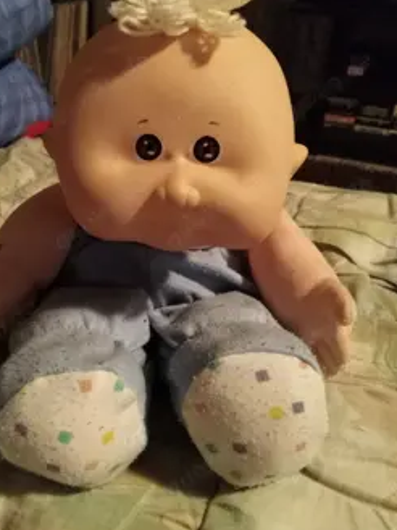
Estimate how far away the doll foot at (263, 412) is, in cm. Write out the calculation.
Edge pixels: (181, 418), (328, 418)
Actual size ≈ 8.0 cm
Size in pixels = 328 − 181 = 147 px
Focal length ≈ 490 px
Depth = focal length × actual size ÷ size in pixels = 490 × 8.0 ÷ 147 = 26.7 cm
